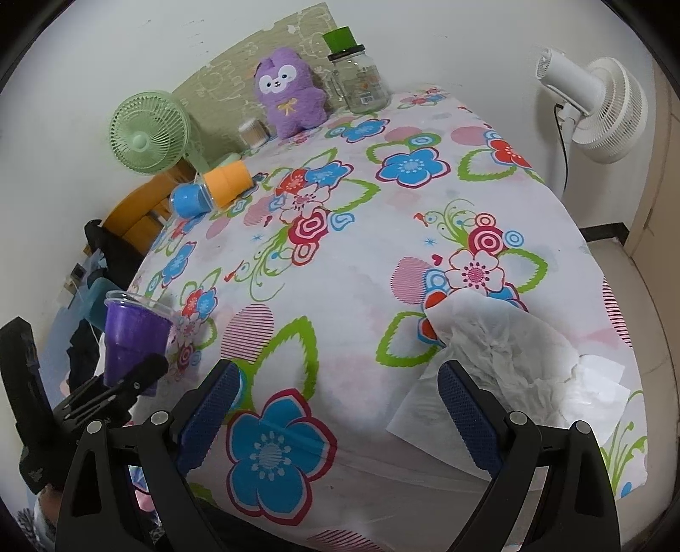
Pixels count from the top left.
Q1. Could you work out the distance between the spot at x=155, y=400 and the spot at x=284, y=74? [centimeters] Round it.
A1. A string stretched from the spot at x=155, y=400 to the spot at x=284, y=74 would measure 61 centimeters.

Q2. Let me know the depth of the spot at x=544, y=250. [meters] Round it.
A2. The camera sees the spot at x=544, y=250 at a depth of 0.14 meters.

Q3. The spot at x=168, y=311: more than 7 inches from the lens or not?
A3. yep

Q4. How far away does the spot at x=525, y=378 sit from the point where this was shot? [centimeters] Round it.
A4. The distance between the lens and the spot at x=525, y=378 is 10 centimeters.

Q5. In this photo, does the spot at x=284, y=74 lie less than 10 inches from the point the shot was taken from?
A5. nope

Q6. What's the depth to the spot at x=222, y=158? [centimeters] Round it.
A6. Relative to the camera, the spot at x=222, y=158 sits at a depth of 60 centimeters.

